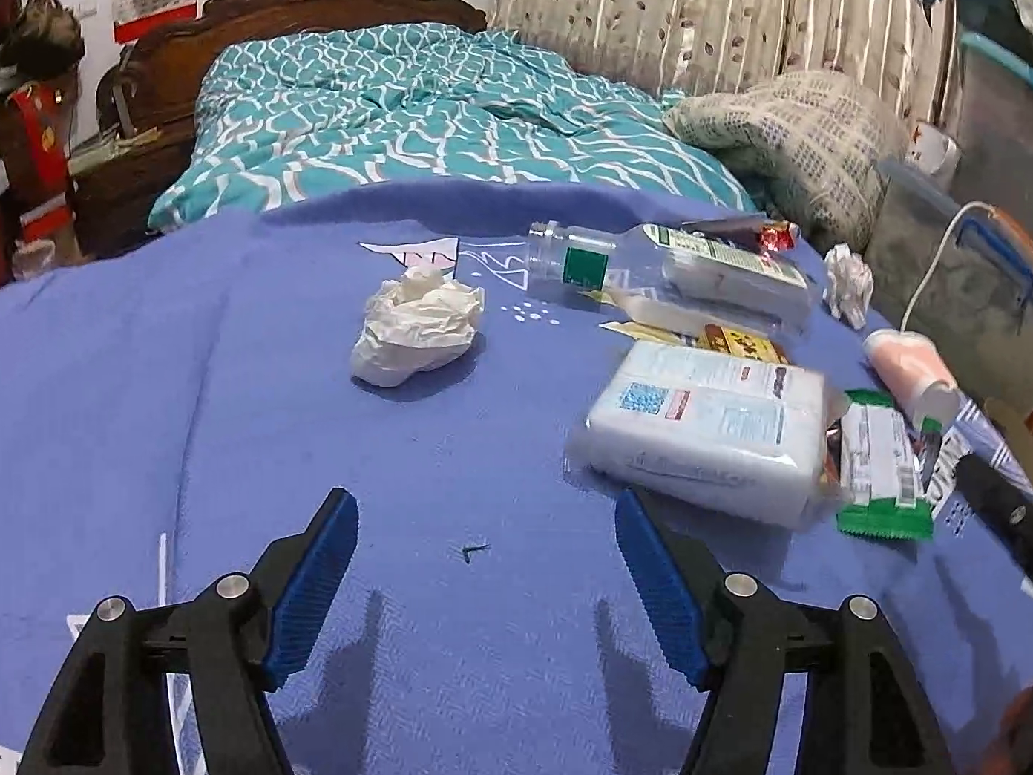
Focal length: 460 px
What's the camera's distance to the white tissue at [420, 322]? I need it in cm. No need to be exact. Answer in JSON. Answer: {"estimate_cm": 21}
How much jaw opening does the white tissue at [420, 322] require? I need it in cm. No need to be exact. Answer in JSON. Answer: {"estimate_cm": 5}
